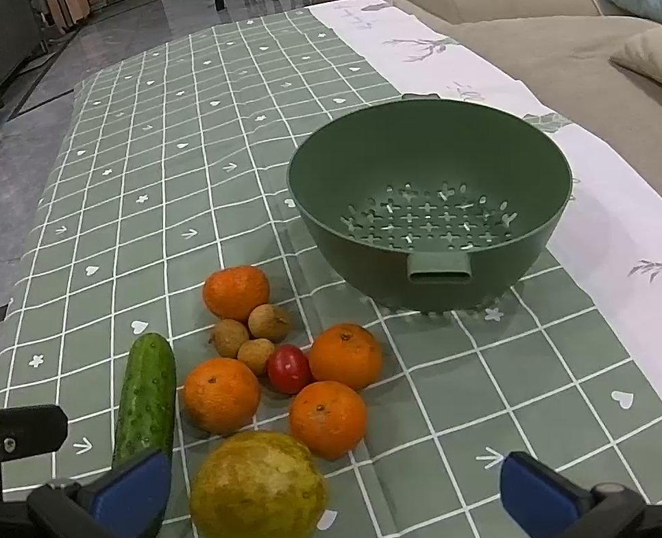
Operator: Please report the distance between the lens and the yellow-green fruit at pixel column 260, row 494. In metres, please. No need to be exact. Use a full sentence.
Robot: Looking through the camera, the yellow-green fruit at pixel column 260, row 494 is about 0.21 m away.
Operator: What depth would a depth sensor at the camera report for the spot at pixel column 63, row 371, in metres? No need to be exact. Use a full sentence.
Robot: In camera coordinates, the spot at pixel column 63, row 371 has a depth of 0.36 m.
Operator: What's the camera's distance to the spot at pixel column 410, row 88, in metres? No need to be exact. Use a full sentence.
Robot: The spot at pixel column 410, row 88 lies at roughly 0.62 m from the camera.
